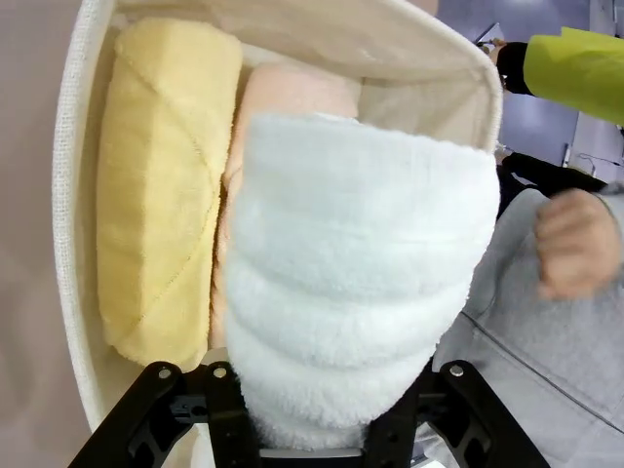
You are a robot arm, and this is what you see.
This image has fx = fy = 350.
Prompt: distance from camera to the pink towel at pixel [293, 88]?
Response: 0.202 m

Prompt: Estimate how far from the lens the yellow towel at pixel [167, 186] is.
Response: 0.178 m

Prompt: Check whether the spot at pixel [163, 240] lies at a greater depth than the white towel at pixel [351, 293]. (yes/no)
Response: Yes

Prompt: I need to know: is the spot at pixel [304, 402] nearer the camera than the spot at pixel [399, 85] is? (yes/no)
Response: Yes

